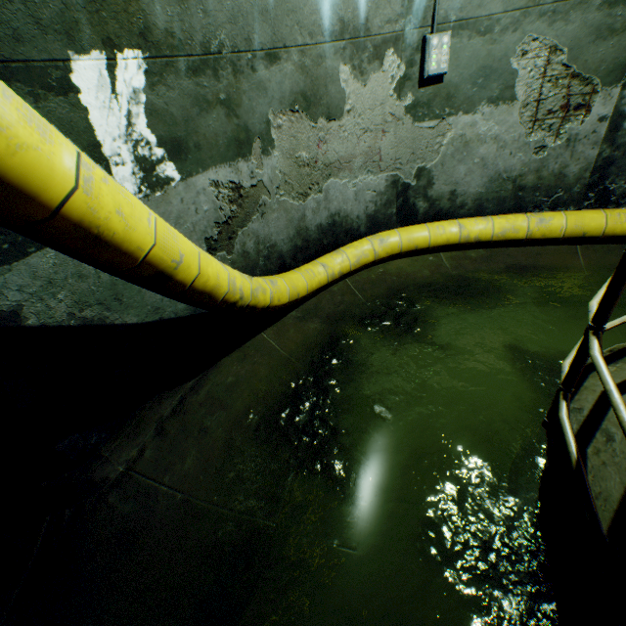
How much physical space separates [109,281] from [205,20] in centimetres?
234

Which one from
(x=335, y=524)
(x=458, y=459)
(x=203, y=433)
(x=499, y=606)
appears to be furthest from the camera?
(x=203, y=433)

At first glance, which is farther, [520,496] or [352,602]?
[520,496]

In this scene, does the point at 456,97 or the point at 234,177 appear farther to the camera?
the point at 456,97

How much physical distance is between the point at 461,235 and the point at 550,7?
262cm

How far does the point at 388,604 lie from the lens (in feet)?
6.92

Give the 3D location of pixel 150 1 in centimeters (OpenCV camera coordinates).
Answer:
(-118, -226, 227)

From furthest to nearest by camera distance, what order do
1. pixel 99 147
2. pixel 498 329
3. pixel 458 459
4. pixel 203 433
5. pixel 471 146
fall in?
1. pixel 471 146
2. pixel 498 329
3. pixel 203 433
4. pixel 458 459
5. pixel 99 147

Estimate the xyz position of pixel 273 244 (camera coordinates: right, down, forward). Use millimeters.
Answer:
(-532, -927, 4207)

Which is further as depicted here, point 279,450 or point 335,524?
point 279,450

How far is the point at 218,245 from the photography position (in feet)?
11.6

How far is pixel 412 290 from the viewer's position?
15.5 ft

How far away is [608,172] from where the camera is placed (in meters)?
4.41

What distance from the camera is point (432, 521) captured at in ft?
8.06

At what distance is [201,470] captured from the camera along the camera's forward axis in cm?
282

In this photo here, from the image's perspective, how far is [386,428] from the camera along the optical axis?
3154 millimetres

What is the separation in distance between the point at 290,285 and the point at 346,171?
1.84m

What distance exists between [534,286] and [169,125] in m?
4.90

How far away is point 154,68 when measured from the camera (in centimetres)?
250

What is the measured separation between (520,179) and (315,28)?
3529 millimetres

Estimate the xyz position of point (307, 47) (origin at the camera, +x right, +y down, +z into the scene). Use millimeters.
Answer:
(-58, -2859, 3369)

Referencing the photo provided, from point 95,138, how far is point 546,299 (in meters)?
5.22

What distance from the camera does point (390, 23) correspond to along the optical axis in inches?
139
